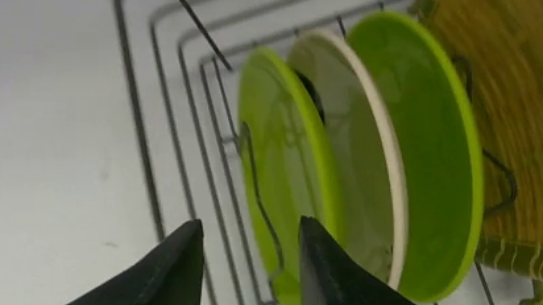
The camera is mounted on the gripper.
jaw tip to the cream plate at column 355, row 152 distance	9.6 centimetres
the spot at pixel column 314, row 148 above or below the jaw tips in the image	above
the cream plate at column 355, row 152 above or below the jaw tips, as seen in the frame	above
